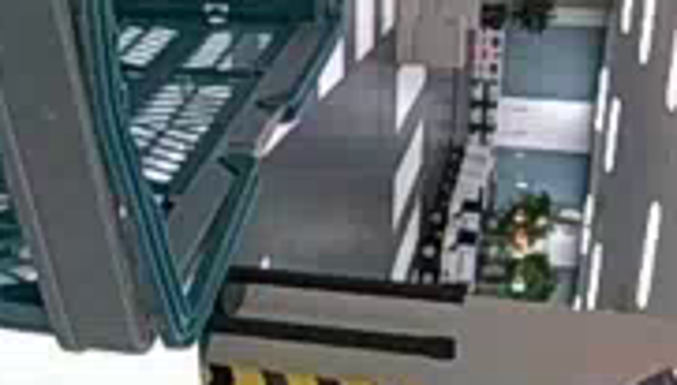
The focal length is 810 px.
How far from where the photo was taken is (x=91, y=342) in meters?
0.282

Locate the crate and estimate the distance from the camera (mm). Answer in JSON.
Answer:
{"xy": [35, 125], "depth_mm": 237}

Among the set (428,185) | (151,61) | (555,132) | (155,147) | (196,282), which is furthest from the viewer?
(555,132)

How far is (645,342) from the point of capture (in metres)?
2.977

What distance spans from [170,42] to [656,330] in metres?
2.914

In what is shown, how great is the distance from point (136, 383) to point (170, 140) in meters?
0.300

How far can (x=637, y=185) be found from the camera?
9.527 m

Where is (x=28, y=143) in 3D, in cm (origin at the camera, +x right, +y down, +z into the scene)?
(-9.1, -1.5, 24.1)

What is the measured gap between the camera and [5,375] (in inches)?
16.39

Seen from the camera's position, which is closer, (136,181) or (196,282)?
(136,181)

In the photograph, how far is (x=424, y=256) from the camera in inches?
376.14

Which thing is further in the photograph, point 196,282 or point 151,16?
point 151,16

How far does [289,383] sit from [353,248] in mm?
2887

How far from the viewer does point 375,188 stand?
6.219m

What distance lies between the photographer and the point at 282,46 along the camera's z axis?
48.7cm

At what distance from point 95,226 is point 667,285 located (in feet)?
26.305

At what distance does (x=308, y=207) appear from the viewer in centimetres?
421.1

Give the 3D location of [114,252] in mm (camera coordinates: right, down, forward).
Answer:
(-72, 19, 263)
